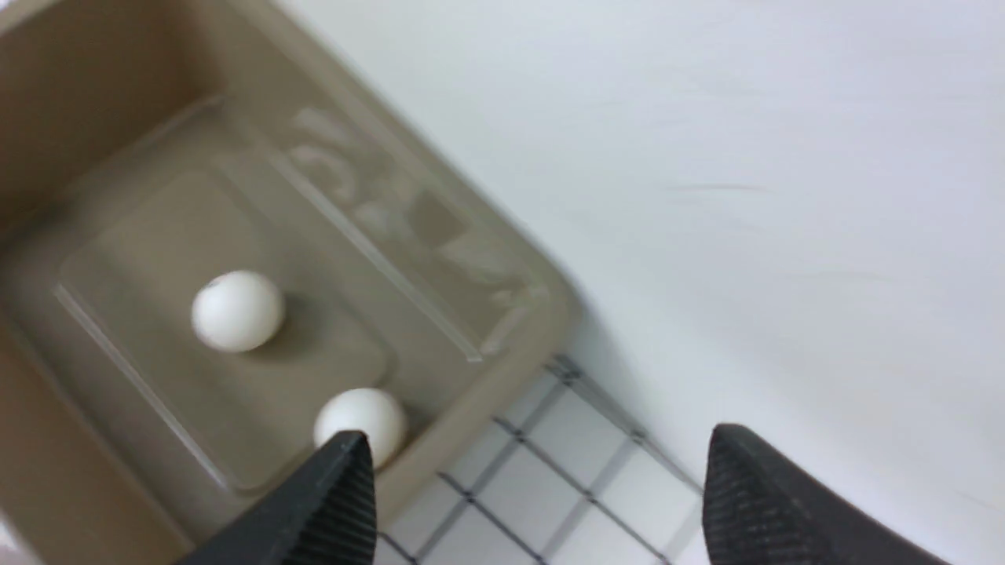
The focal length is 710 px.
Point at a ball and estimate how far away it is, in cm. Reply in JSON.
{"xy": [239, 307], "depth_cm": 34.4}
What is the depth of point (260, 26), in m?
0.325
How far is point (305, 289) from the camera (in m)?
0.384
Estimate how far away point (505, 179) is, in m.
0.279
